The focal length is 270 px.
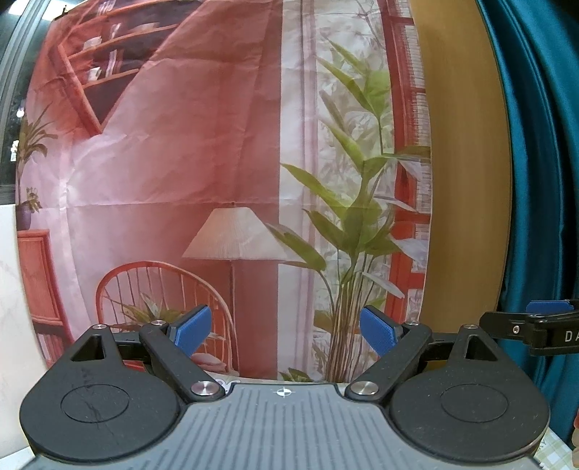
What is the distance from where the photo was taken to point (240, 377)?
706mm

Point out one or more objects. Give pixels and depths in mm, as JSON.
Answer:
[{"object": "printed backdrop", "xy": [181, 163], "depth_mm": 565}]

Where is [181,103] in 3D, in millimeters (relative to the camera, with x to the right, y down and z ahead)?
(-236, -324, 536)

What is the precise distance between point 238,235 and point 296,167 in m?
0.199

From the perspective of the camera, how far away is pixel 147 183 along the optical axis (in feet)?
1.857

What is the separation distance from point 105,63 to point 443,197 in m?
1.012

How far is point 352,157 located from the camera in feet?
1.934

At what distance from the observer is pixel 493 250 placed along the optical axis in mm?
642

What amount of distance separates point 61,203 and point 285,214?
0.610m

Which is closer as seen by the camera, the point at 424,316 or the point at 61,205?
the point at 61,205

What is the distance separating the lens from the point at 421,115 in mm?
575

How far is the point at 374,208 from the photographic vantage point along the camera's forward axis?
61.4 cm

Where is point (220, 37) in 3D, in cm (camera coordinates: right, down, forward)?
(-15.5, -50.3, 50.6)

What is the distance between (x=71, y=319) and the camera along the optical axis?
1.999ft

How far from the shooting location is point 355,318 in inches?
26.42

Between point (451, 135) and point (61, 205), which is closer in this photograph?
point (61, 205)

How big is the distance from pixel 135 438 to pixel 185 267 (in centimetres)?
61.7

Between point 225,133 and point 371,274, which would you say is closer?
point 225,133
